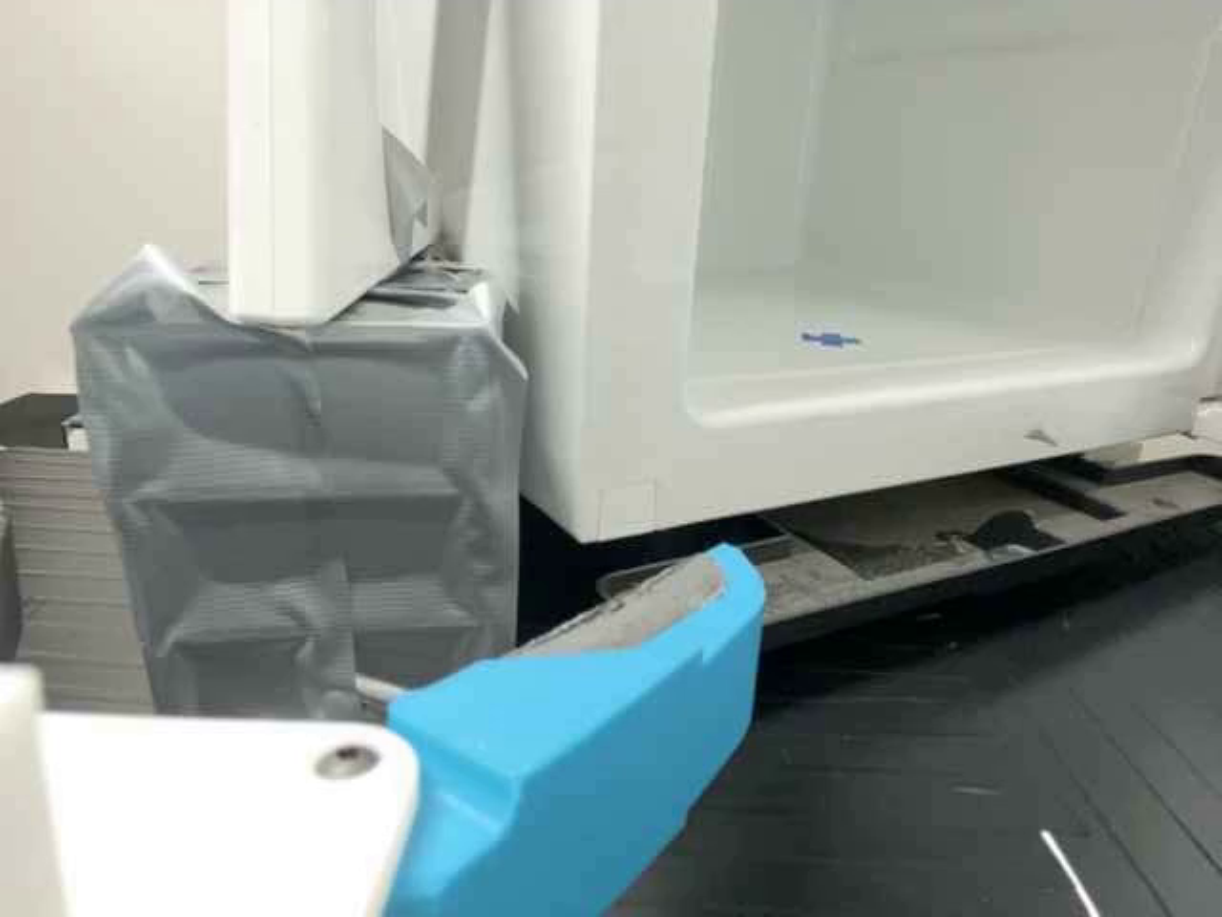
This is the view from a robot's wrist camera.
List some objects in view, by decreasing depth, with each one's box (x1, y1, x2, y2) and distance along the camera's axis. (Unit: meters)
- white mini fridge: [411, 0, 1222, 541]; 0.559 m
- gray taped box: [73, 248, 525, 716]; 0.192 m

